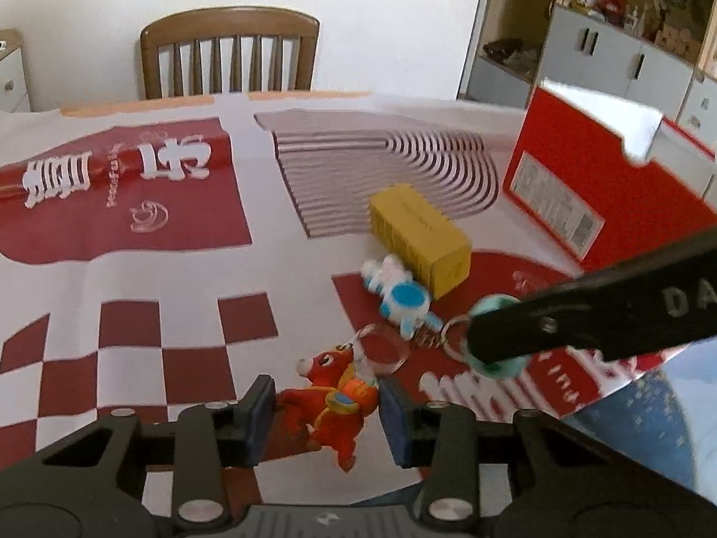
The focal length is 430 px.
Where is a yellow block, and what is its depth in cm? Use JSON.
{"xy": [419, 240], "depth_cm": 24.0}
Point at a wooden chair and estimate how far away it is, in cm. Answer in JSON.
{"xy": [231, 24], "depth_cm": 89.7}
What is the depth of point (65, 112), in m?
0.410
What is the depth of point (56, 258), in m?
0.235
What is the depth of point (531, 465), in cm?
7.0
